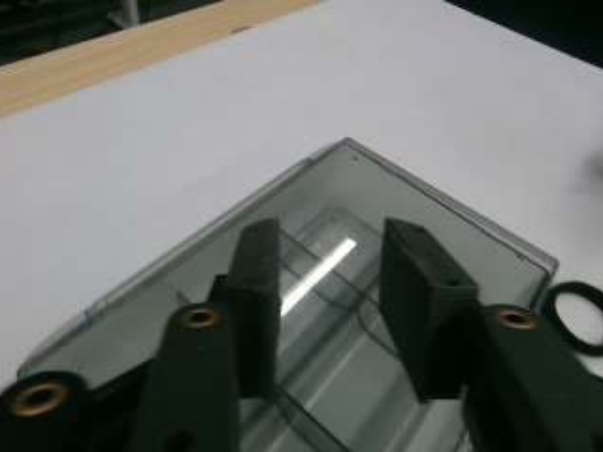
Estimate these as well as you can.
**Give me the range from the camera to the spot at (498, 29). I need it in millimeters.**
484

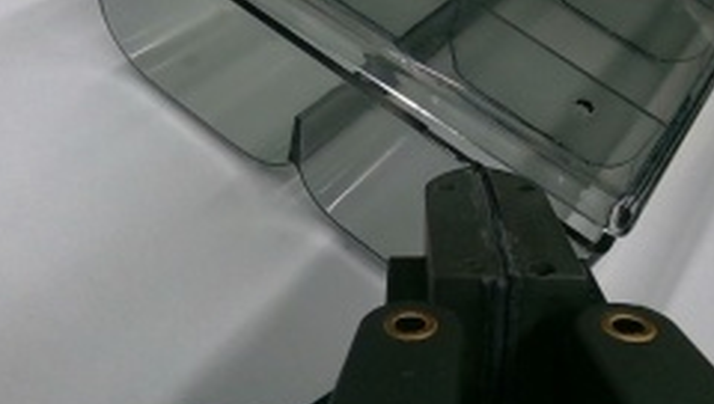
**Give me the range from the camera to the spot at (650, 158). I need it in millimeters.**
118

